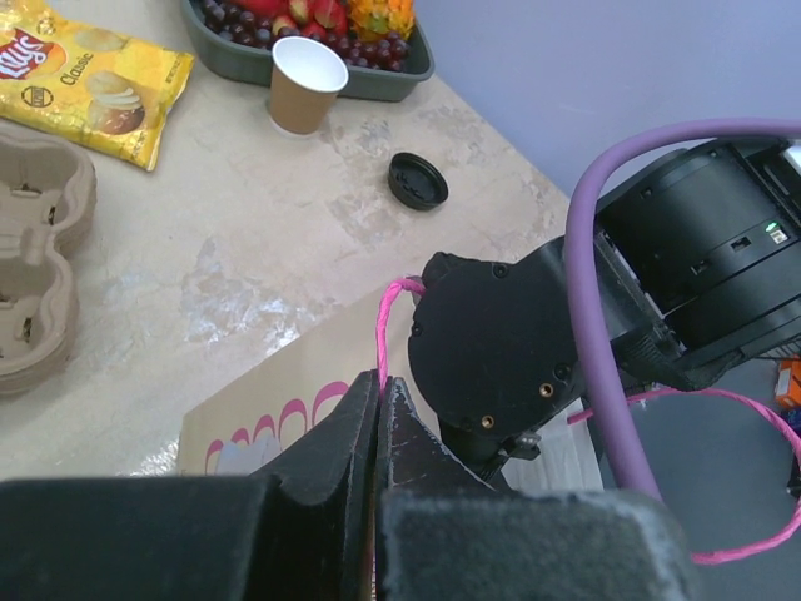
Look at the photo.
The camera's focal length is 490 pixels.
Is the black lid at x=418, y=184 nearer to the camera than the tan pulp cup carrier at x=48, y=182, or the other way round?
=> tan pulp cup carrier
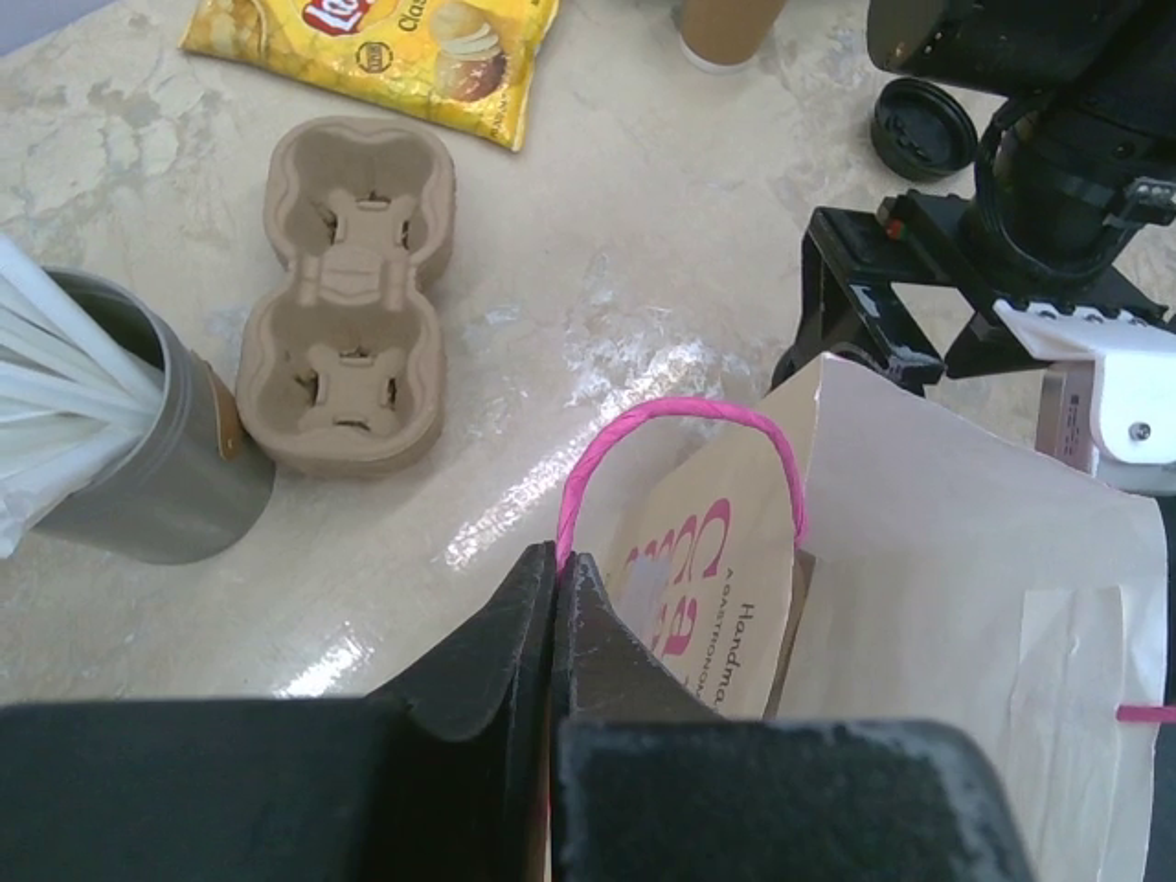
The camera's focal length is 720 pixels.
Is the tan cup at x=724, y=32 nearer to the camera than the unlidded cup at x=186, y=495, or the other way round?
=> unlidded cup
